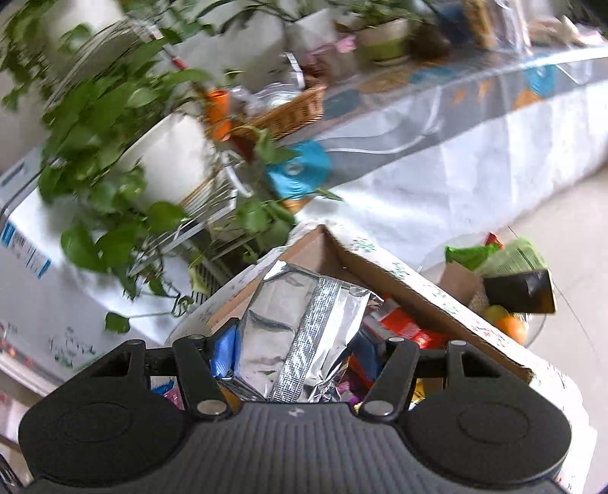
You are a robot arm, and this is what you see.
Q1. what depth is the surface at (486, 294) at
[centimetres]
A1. 42.4 centimetres.

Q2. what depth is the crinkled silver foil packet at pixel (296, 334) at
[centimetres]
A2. 11.8 centimetres.

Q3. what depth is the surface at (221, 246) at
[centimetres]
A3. 72.3 centimetres.

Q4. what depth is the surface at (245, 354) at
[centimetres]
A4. 11.6 centimetres.

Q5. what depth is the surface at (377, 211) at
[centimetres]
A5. 51.2 centimetres.

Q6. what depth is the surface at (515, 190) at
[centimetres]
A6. 50.1 centimetres.

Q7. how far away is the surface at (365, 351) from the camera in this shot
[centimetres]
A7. 10.7 centimetres.

